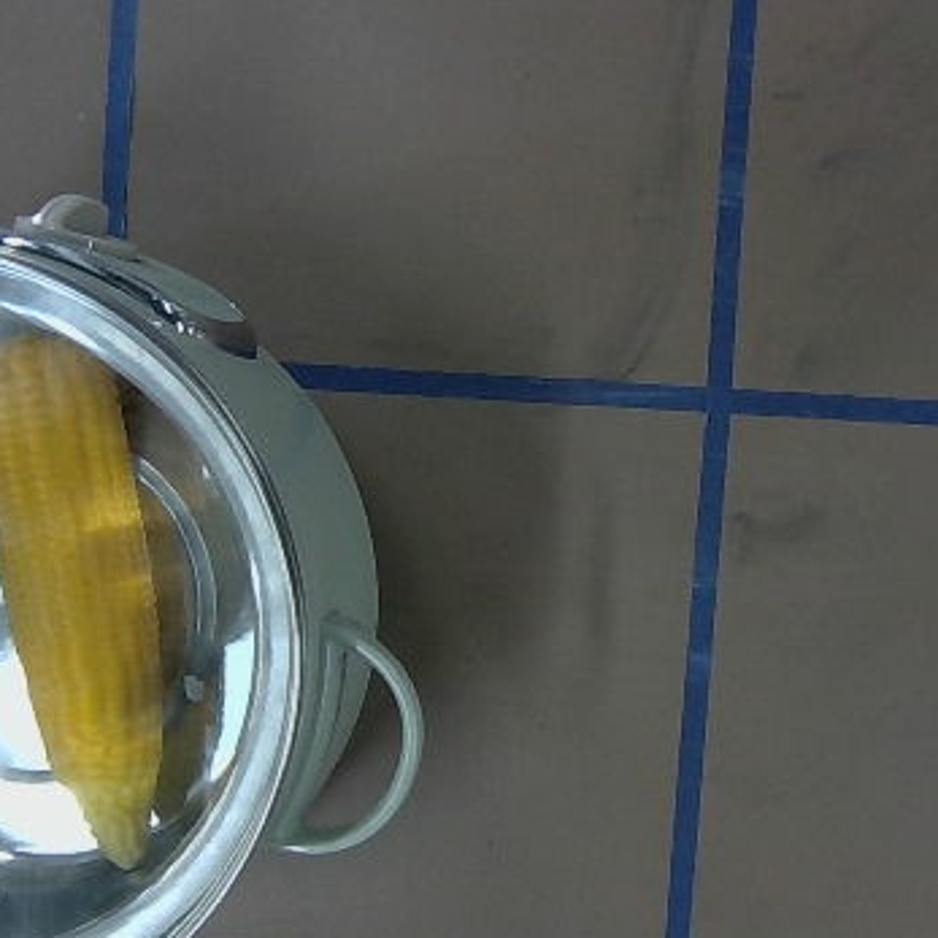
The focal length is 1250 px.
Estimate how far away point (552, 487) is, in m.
0.487
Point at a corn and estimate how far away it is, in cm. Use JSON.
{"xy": [44, 401], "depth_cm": 39.2}
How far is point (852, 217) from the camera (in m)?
0.478
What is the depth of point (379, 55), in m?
0.477
